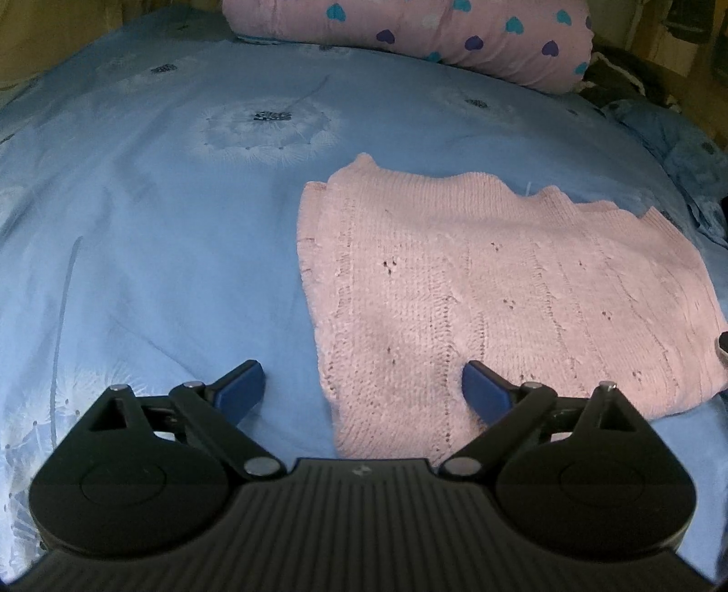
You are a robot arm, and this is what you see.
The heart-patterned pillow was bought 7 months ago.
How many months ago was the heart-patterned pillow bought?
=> It was bought 7 months ago.
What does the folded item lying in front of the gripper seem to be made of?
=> Knitted yarn
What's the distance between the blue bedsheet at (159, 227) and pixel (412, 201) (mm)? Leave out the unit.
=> 190
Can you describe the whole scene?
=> A folded pink knitted item lies on a blue sheet printed with pale, flower-like designs. A pink pillow or roll with hearts rests at the far edge, and a black two-fingered gripper reaches in from the bottom of the view.
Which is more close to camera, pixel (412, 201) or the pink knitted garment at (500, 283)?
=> pink knitted garment at (500, 283)
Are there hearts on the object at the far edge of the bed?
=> Yes, there are.
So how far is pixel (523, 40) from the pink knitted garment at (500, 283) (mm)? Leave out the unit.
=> 678
